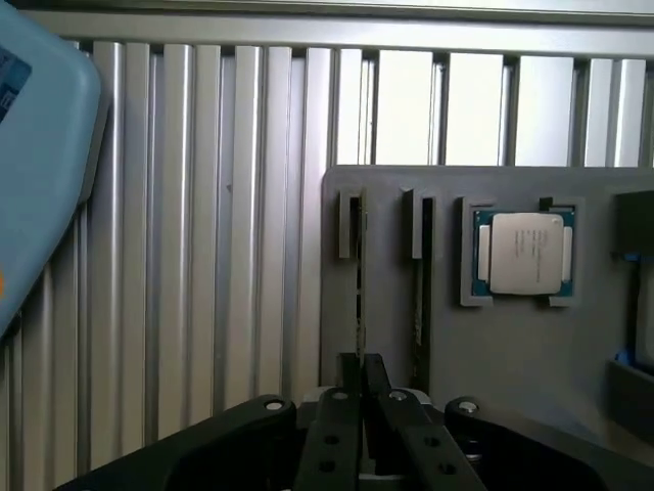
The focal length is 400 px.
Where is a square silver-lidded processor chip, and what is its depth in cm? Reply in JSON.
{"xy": [525, 239], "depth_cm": 20.6}
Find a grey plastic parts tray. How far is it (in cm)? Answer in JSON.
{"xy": [534, 357], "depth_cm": 22.3}
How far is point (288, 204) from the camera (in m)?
0.23
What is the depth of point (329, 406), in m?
0.10
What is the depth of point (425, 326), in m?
0.20
